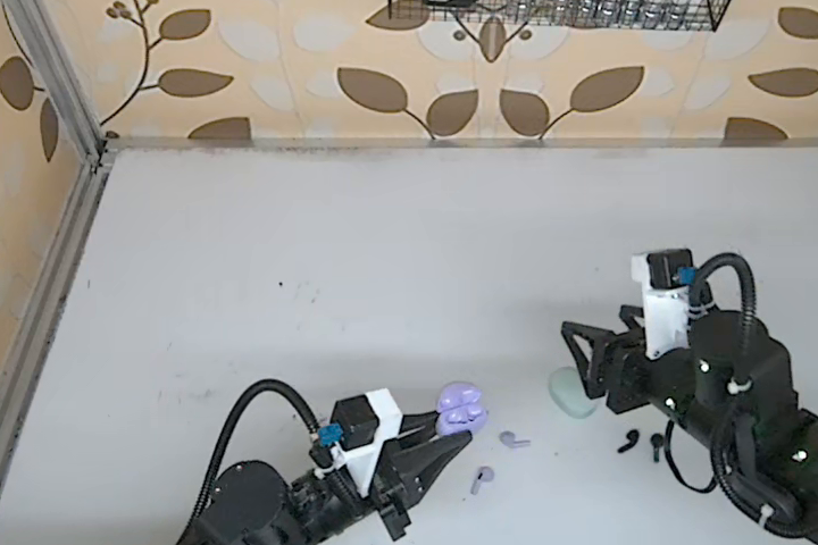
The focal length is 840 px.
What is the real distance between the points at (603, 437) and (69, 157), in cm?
85.7
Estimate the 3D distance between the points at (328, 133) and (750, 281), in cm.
79.1
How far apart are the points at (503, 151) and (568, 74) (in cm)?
14.9
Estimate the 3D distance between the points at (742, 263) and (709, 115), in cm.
68.2
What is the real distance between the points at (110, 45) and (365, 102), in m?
0.353
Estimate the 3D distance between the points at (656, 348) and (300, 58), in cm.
66.1
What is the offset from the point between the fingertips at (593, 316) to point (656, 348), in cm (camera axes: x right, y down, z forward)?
3.6, 1.7, -9.6
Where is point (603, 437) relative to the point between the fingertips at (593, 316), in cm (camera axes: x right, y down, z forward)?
3.5, 15.0, 12.8
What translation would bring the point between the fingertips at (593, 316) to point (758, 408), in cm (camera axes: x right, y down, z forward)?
7.9, 4.4, -21.1
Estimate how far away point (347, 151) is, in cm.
122.0
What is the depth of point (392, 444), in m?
0.648
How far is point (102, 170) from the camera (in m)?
1.220
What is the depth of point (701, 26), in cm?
90.6
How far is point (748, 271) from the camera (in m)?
0.585
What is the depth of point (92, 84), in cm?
118.8
